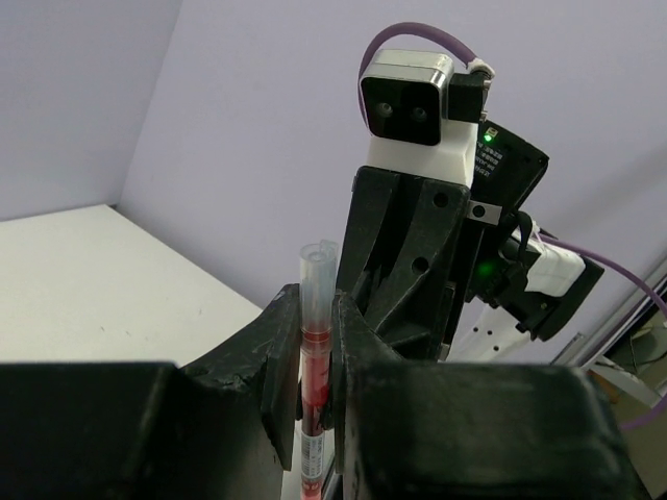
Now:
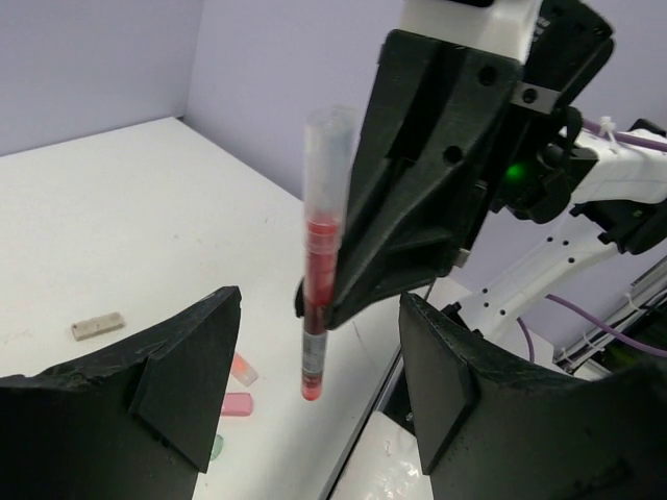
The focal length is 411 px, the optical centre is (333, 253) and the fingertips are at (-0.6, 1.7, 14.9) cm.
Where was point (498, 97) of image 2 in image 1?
[452, 215]
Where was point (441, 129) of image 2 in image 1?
[408, 244]
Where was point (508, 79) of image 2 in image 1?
[457, 201]
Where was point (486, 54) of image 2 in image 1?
[438, 182]
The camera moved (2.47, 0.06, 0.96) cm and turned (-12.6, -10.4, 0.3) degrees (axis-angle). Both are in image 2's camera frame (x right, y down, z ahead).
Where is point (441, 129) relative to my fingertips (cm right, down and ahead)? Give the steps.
Same point in image 1: (408, 244)
Lens distortion: small
Corrected for the turn = (408, 244) rotated by (12.6, 10.4, -0.3) degrees = (492, 148)
Disparity in x = 492 - 441 = 51 px
Pixels from centre = 492 - 333 = 159 px
Depth = (focal length × move right - pixels from centre × move ahead) / disparity = (411 × 2.47 - 159 × 0.96) / 51 = (1015.17 - 152.64) / 51 = 862.53 / 51 = 16.9 cm
Right of the camera = (x - centre x) × depth / focal length = (441 - 333) × 16.9 / 411 = 4.4 cm
Down from the camera = (y - centre y) × depth / focal length = (129 - 253) × 16.9 / 411 = -5.1 cm
From the fingertips = (right, down, depth) - fingertips = (4.4, -5.1, 16.9) - (-0.6, 1.7, 14.9) = (5.0, -6.8, 2.0) cm
Between the fingers? no
